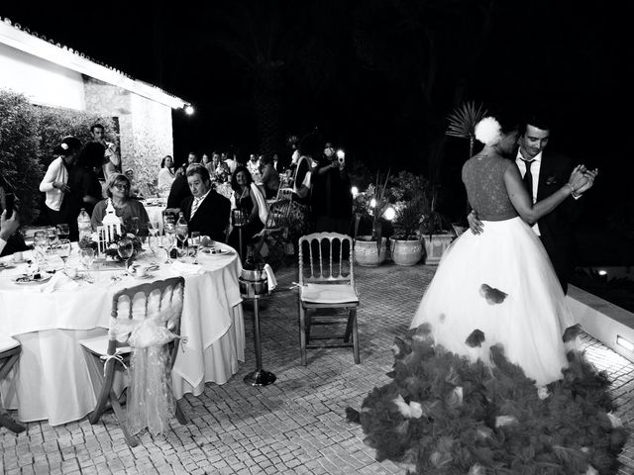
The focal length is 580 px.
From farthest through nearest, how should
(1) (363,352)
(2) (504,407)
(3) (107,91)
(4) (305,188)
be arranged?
(3) (107,91), (4) (305,188), (1) (363,352), (2) (504,407)

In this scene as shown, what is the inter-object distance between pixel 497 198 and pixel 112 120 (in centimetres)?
1110

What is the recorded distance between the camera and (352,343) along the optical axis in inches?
188

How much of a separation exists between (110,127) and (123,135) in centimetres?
34

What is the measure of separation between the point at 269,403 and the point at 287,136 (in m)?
17.8

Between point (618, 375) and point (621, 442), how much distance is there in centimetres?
125

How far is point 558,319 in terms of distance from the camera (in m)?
3.37

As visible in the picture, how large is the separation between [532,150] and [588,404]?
1686mm

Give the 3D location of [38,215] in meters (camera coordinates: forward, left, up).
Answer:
(10.34, 4.98, 0.40)

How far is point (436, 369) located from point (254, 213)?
3306 mm

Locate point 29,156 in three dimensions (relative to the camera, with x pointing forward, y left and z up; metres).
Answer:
(9.66, 4.81, 1.35)

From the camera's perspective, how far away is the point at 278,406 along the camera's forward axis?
3908mm

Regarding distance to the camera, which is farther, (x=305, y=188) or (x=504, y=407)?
(x=305, y=188)

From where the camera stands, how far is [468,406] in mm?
3146

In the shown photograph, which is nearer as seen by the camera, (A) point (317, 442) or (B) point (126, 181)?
(A) point (317, 442)

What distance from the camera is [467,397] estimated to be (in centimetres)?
318

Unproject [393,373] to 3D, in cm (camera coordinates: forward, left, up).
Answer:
(380, -50, -89)

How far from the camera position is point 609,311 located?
4.94m

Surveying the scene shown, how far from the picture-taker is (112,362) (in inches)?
135

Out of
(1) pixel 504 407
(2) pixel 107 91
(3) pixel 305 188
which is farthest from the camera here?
(2) pixel 107 91

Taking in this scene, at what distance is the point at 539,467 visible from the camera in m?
2.84

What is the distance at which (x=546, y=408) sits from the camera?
3.09m

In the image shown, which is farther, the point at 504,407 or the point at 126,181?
the point at 126,181
